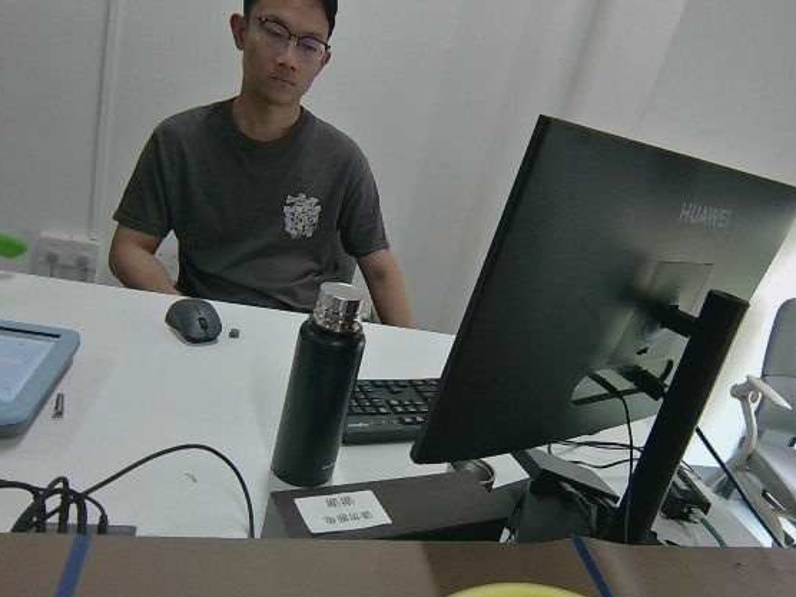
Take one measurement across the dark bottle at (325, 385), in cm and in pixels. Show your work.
True size ≈ 6.7 cm
Endpoints: (289, 377), (351, 392)
Size in pixels = √((351 - 289)² + (392 - 377)²) = 64 px
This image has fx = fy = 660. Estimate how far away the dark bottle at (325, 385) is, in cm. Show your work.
Depth = focal length · true size / size in pixels = 660 · 6.7 / 64 = 69.1 cm
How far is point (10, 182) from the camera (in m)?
2.00
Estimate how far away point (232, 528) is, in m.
0.65
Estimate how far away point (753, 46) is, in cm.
178.2
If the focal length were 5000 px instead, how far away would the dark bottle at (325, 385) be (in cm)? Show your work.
Depth = focal length · true size / size in pixels = 5000 · 6.7 / 64 = 523.4 cm
